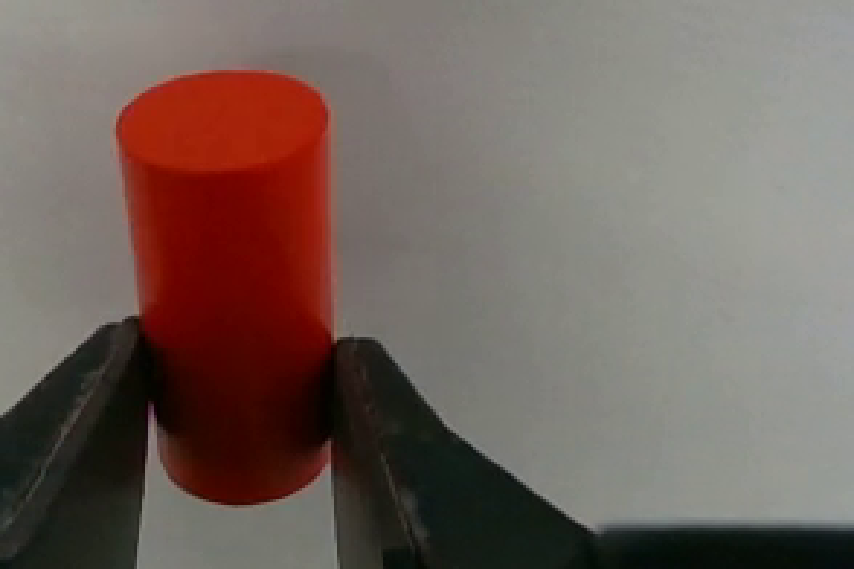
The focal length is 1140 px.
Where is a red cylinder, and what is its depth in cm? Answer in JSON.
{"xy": [222, 149], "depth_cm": 12.0}
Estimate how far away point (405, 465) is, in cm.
9.6
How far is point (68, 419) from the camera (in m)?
0.11
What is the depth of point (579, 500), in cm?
21.8
